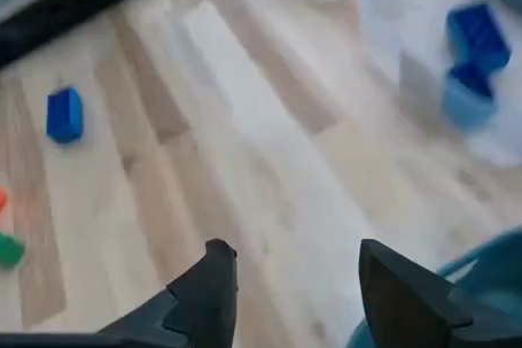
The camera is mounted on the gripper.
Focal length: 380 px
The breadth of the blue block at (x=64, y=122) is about 38 mm.
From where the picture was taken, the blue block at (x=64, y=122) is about 412 mm away.
